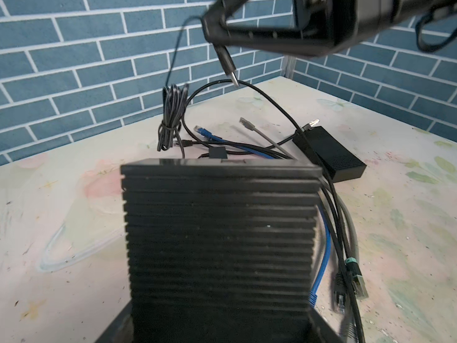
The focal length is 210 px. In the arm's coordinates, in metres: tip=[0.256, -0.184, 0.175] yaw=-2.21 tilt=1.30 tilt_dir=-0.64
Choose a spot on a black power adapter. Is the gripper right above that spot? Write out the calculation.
Black power adapter: at (344, 165)
Going straight down, the gripper lands: below the image
Offset right in the image ≈ 0.242 m
Offset up in the image ≈ 0.267 m
Image right, in the arm's axes = (cos(yaw), sin(yaw)) = (cos(-2.21), sin(-2.21)) = (-0.597, -0.803)
Image up, in the arm's axes = (-sin(yaw), cos(yaw)) = (0.803, -0.597)
Move = offset right × image right + offset up × image up = 0.242 × (-0.597, -0.803) + 0.267 × (0.803, -0.597) = (0.070, -0.354) m
Goal = tip + move = (0.256, -0.184) + (0.070, -0.354) = (0.326, -0.538) m
Length of the move = √(0.070² + (-0.354)²) = 0.361 m
Lined up (within 0.02 m)? 0.361 ≥ 0.02, so no
